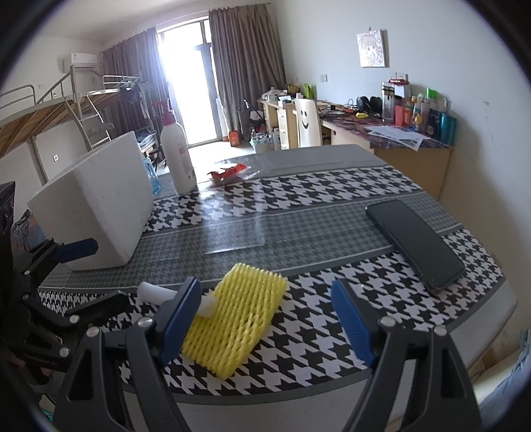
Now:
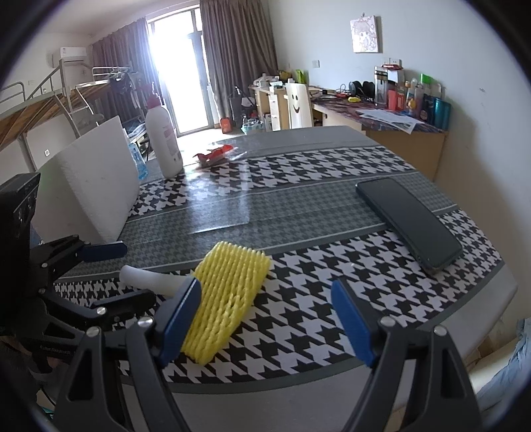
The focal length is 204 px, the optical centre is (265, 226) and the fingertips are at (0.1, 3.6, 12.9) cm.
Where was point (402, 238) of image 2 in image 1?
[408, 259]
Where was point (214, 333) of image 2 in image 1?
[236, 350]
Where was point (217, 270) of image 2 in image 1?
[236, 291]
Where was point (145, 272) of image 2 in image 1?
[163, 289]
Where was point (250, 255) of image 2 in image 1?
[268, 277]
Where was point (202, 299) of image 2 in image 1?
[223, 318]
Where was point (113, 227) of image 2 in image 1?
[129, 243]
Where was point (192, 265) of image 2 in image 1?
[210, 285]
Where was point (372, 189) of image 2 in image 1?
[381, 211]
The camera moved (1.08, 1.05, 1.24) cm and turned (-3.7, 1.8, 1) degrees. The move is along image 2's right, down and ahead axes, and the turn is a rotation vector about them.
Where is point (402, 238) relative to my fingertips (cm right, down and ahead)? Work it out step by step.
In image 1: (408, 259)
Lens distortion: too large to triangulate
Depth by eye ≈ 18.3 cm
Right of the camera ≈ 14.7 cm
Down from the camera ≈ 1.3 cm
Offset = (right, down, depth) - fingertips = (14.7, 1.3, 18.3) - (0.1, 3.6, 12.9) = (14.6, -2.3, 5.4) cm
Is that point where the fingertips would close? no
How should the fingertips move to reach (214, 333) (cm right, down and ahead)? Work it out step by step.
In image 1: (236, 350)
Lens distortion: large, but it has little effect on this depth
With the camera's turn undone = (236, 350) rotated by (3.7, -1.8, -1) degrees = (233, 334)
Disparity in x = 233 - 214 = 19 px
Pixels from centre = 233 - 265 = -32 px
Depth = (focal length × move right - pixels from centre × move ahead) / disparity = (204 × 1.08 - (-32) × 1.24) / 19 = (220.32 - (-39.68)) / 19 = 260 / 19 = 13.7 cm
Right of the camera ≈ -3.9 cm
Down from the camera ≈ 8.2 cm
Offset = (right, down, depth) - fingertips = (-3.9, 8.2, 13.7) - (0.1, 3.6, 12.9) = (-4.0, 4.6, 0.8) cm
Is that point where the fingertips would close? no
